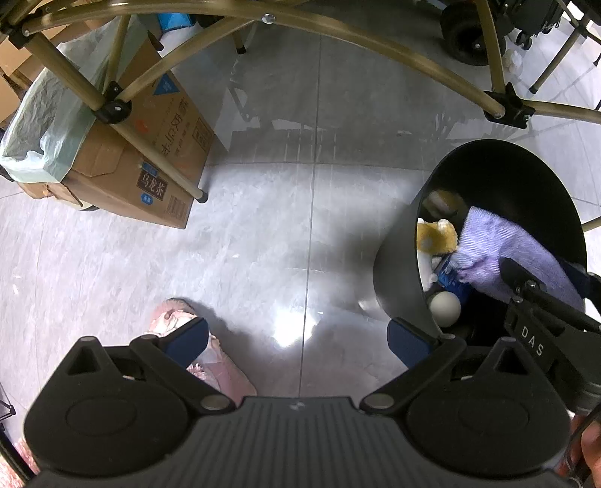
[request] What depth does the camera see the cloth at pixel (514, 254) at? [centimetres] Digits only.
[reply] 16.8
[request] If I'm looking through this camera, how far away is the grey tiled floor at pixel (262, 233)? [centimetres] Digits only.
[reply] 50.4
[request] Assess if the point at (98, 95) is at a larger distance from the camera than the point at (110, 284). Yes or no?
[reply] no
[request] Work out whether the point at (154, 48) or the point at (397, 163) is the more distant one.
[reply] point at (397, 163)
